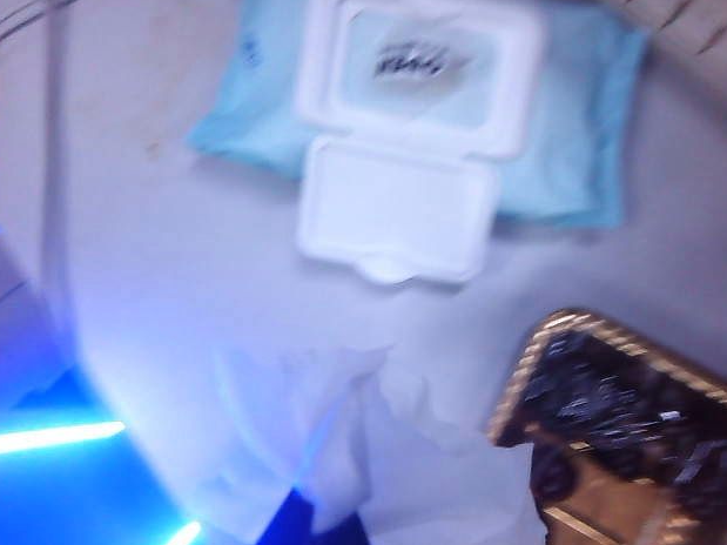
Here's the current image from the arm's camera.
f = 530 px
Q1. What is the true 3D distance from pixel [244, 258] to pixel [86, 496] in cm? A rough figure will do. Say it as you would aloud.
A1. sixteen centimetres

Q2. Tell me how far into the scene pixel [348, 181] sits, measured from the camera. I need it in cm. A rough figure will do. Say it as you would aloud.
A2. twenty-eight centimetres

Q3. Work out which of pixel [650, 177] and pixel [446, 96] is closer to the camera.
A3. pixel [446, 96]

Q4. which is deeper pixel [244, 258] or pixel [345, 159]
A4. pixel [244, 258]

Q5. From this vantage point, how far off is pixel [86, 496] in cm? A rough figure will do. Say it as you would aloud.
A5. thirty-one centimetres

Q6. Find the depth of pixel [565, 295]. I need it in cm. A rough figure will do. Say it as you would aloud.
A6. thirty-one centimetres

